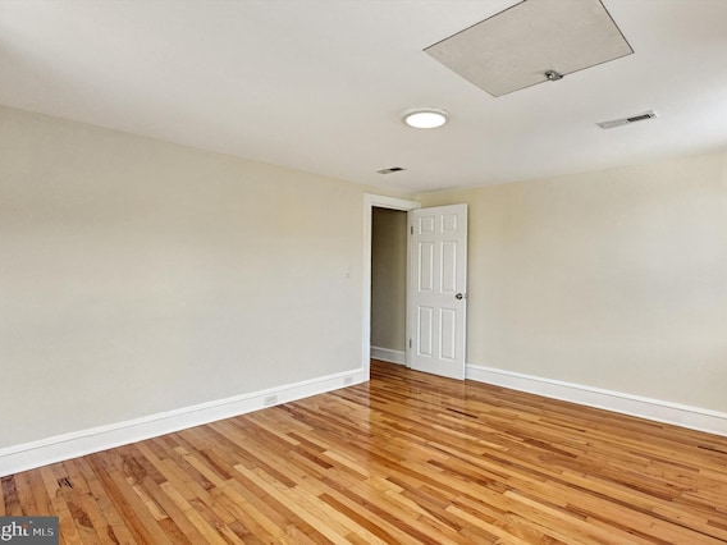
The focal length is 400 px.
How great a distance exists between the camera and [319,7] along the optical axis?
1560 millimetres

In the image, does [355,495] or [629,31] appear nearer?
[629,31]

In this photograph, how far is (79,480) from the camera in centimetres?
257

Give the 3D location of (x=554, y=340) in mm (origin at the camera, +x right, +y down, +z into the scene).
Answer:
(2056, 734, 4193)

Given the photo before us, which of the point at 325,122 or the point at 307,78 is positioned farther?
the point at 325,122

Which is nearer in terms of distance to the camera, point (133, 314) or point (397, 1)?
point (397, 1)

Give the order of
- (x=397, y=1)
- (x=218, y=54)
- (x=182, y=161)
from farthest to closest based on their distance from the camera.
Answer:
1. (x=182, y=161)
2. (x=218, y=54)
3. (x=397, y=1)

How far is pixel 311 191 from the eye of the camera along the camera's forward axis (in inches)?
169

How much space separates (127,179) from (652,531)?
4035 mm

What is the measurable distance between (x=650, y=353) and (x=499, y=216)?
2.06 metres

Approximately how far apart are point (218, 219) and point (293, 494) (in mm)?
2328

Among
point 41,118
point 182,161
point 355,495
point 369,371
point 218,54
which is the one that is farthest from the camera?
point 369,371

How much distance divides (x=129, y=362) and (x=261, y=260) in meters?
1.38

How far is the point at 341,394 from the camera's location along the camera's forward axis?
170 inches

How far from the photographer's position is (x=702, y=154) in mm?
3307

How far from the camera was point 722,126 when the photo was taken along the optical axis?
2661 mm

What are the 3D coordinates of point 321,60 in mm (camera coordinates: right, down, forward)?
(-200, -1035, 1960)

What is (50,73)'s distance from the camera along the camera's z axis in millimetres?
2201

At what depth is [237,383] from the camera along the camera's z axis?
3.74m

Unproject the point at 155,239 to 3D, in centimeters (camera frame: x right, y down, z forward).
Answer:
(-165, -26, 326)

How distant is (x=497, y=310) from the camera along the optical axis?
4.67 meters

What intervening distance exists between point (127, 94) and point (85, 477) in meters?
2.39

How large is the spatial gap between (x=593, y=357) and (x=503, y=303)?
1083mm
